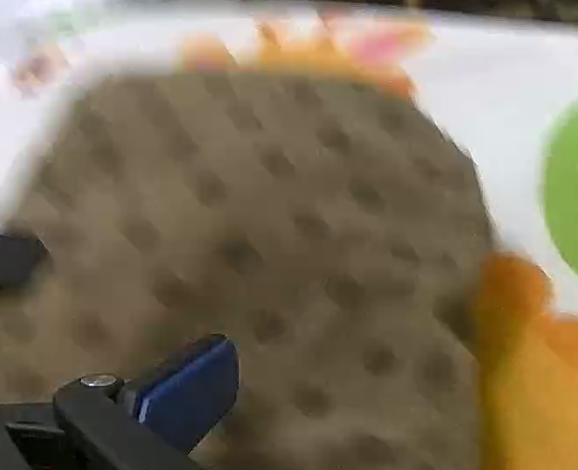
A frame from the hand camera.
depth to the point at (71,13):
0.744 m
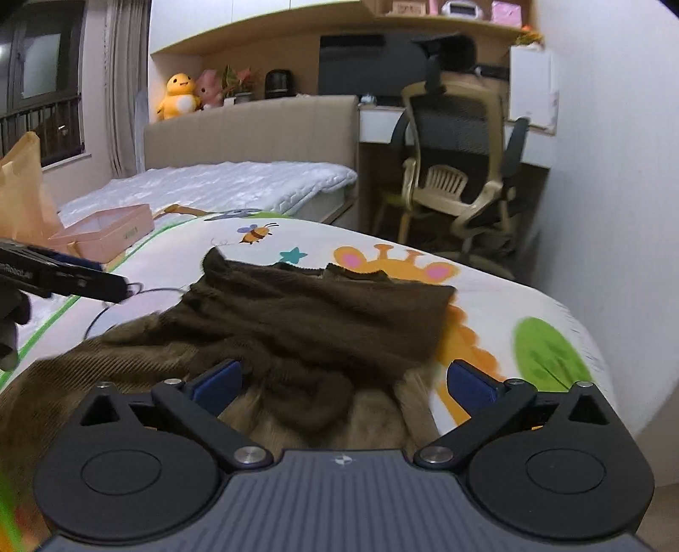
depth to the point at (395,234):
1.830 m
